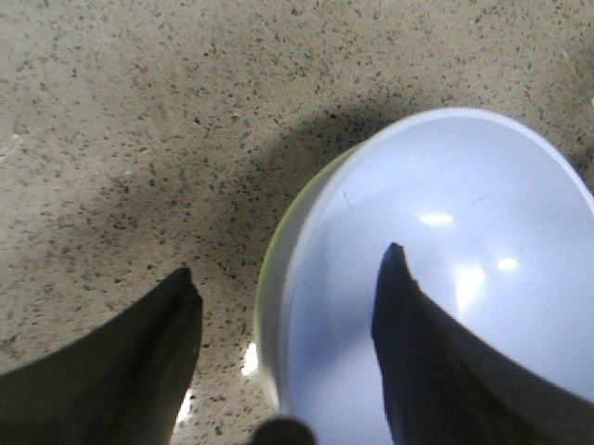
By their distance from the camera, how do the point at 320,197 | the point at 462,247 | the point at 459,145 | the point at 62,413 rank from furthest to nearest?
the point at 462,247
the point at 459,145
the point at 320,197
the point at 62,413

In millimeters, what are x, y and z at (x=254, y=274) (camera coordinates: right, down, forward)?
(-18, 30, 193)

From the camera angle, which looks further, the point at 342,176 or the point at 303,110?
the point at 303,110

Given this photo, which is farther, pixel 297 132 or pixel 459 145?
pixel 297 132

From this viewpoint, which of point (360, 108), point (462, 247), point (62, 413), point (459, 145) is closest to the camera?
point (62, 413)

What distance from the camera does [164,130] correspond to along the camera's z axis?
7.51 inches

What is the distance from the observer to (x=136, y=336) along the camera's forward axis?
0.084 m

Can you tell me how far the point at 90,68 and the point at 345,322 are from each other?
14.3 cm

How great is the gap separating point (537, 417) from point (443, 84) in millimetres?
174

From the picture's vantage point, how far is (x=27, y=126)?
18.2cm

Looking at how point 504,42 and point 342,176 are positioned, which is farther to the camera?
point 504,42

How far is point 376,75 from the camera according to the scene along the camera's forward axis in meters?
0.207

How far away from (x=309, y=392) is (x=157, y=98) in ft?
0.423

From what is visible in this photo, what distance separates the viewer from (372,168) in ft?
0.504

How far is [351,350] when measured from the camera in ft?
0.554

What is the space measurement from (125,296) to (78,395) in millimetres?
125

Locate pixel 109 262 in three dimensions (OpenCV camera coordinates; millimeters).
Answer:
(-75, 24, 184)

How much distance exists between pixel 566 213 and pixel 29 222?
0.197m

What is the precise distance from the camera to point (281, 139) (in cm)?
19.8

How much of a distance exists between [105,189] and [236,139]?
0.057m

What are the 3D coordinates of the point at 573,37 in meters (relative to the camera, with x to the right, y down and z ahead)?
(0.134, -0.081, 0.225)

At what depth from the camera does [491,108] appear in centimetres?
21.5

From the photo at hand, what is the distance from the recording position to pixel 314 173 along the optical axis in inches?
7.86
